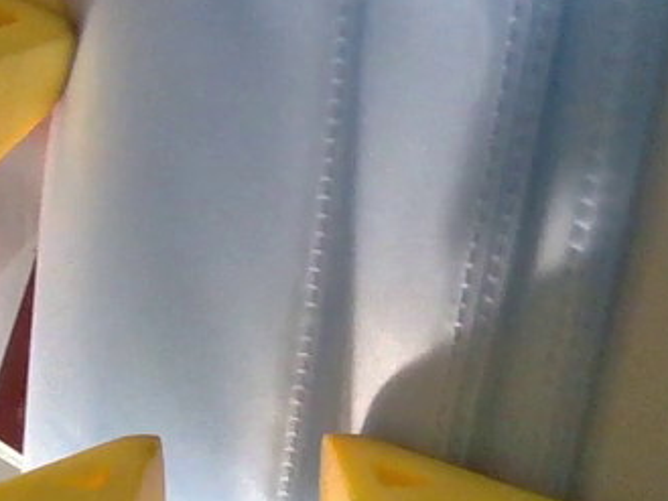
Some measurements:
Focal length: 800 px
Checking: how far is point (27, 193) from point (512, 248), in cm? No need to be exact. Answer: 8 cm.
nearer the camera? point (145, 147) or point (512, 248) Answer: Point (512, 248).
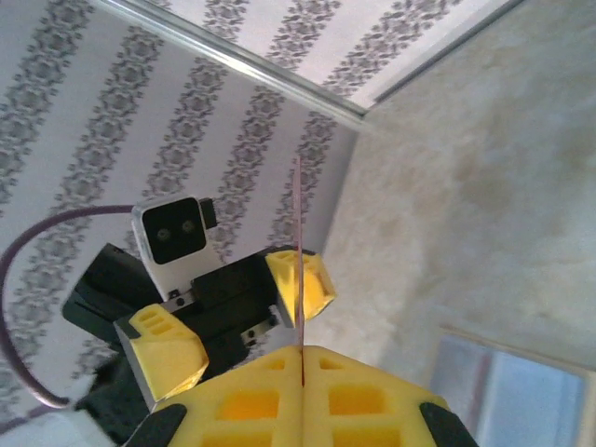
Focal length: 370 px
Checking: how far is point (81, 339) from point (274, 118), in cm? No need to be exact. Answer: 58 cm.
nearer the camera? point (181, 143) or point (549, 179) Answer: Point (549, 179).
